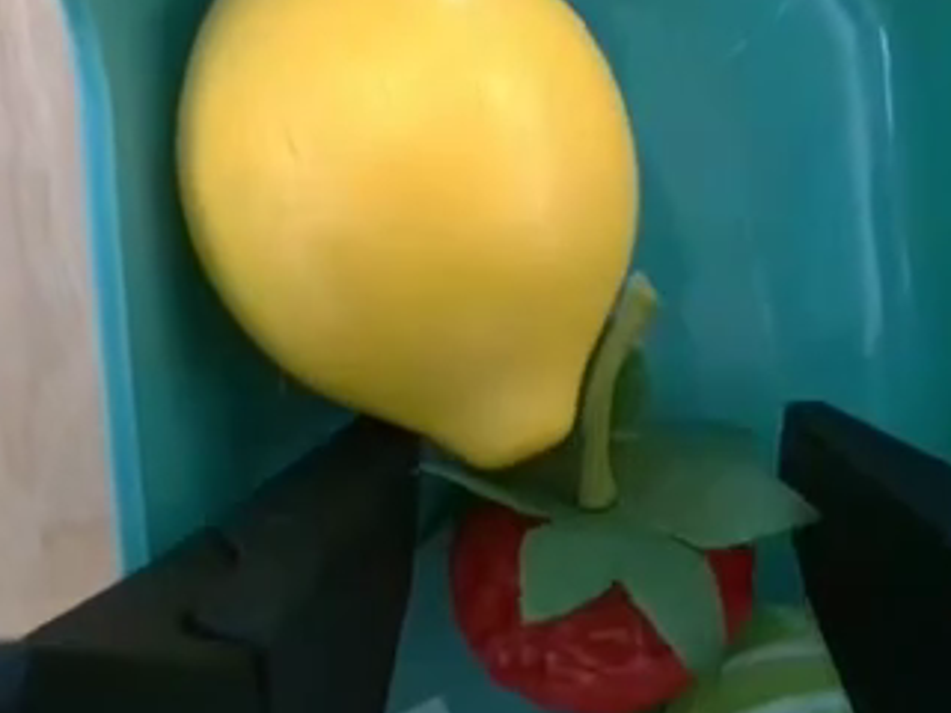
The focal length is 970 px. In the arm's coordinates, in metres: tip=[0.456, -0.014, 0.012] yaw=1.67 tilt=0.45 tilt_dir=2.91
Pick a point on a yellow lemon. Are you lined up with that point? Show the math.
Yellow lemon: pixel (405, 132)
Going straight down, the gripper lands at: (610, 453)
Gap right in the picture ≈ -0.024 m
Gap up in the picture ≈ 0.029 m
Picture right, in the arm's axes = (cos(yaw), sin(yaw)) = (cos(1.67), sin(1.67)) = (-0.099, 0.995)
Picture up, in the arm's axes = (-sin(yaw), cos(yaw)) = (-0.995, -0.099)
Move = gap right × picture right + gap up × picture up = -0.024 × (-0.099, 0.995) + 0.029 × (-0.995, -0.099) = (-0.026, -0.027) m
New position = tip + move = (0.456, -0.014) + (-0.026, -0.027) = (0.430, -0.041) m
Distance to move = √((-0.026)² + (-0.027)²) = 0.037 m
Lined up (within 0.02 m)? 0.037 ≥ 0.02, so no
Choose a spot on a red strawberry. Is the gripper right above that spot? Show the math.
Red strawberry: pixel (589, 663)
Going straight down, the gripper lands at: (610, 453)
Gap right in the picture ≈ -0.004 m
Gap up in the picture ≈ -0.022 m
Picture right, in the arm's axes = (cos(yaw), sin(yaw)) = (cos(1.67), sin(1.67)) = (-0.099, 0.995)
Picture up, in the arm's axes = (-sin(yaw), cos(yaw)) = (-0.995, -0.099)
Move = gap right × picture right + gap up × picture up = -0.004 × (-0.099, 0.995) + (-0.022) × (-0.995, -0.099) = (0.022, -0.002) m
New position = tip + move = (0.456, -0.014) + (0.022, -0.002) = (0.478, -0.016) m
Distance to move = √(0.022² + (-0.002)²) = 0.022 m
Lined up (within 0.02 m)? 0.022 ≥ 0.02, so no
